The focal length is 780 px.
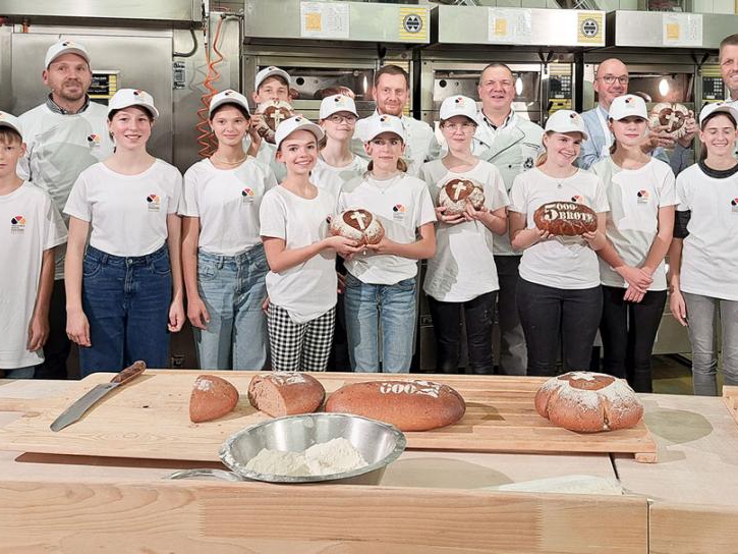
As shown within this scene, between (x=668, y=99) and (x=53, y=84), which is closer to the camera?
(x=53, y=84)

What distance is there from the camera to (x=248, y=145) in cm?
408

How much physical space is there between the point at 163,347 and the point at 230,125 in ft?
3.04

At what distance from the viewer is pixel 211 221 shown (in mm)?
3129

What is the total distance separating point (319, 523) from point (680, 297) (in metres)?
2.49

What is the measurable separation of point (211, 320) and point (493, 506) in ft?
7.19

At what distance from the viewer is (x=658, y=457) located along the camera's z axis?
4.67 feet

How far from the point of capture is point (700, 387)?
3187 mm

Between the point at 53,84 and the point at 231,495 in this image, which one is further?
the point at 53,84

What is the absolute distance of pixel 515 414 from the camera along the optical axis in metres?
1.59

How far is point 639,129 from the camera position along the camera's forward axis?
3225 mm

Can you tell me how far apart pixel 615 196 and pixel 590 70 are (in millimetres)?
2217

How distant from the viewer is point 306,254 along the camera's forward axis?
2892 millimetres

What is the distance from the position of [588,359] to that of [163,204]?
182 cm

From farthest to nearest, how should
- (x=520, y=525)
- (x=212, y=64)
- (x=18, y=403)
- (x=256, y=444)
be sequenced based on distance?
(x=212, y=64) → (x=18, y=403) → (x=256, y=444) → (x=520, y=525)

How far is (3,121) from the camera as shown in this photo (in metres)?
2.97

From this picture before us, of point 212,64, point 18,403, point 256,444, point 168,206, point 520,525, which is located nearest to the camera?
point 520,525

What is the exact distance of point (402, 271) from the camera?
3.09 metres

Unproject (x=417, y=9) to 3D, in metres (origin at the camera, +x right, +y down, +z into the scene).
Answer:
(0.30, -1.65, 4.78)

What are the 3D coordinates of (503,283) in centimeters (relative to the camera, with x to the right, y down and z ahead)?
(65, 3, 373)

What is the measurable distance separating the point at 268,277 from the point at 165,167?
24.0 inches

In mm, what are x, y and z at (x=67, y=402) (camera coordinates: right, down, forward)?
(-634, 265, 1644)
